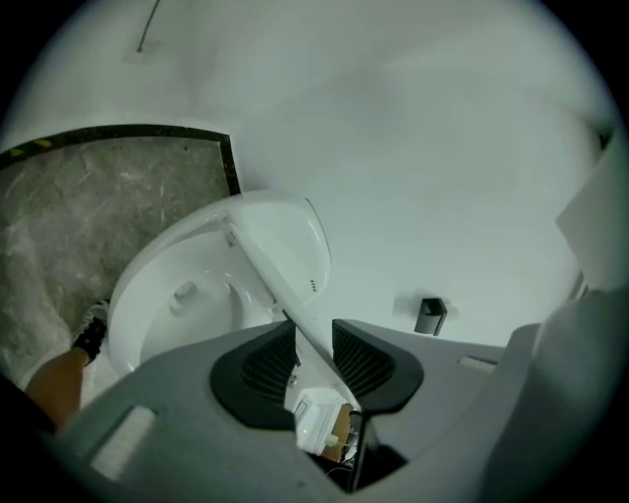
(1) From where this photo was taken, how far away is the spot at pixel (329, 265)? (in m)
Solution: Close to 0.482 meters.
(2) From where this photo was taken, how far away is the spot at pixel (313, 293)? (in m)
Solution: Close to 0.504 meters.
(3) From where this photo was taken, how far away is the spot at pixel (244, 133)? (in m)
Solution: Close to 0.652 meters.
(4) From where this photo was taken, how far away is the spot at pixel (323, 289)? (in m)
Solution: Close to 0.515 meters.
(5) From where this photo was taken, how far away is the spot at pixel (379, 183)? (in m)
Solution: Close to 0.552 meters.
(6) From where this photo was taken, how far away is the spot at pixel (196, 231)? (in m)
Solution: Close to 0.263 meters.
(7) What's the camera depth reading for the spot at pixel (426, 155)? (in m)
Solution: It's roughly 0.443 meters from the lens.
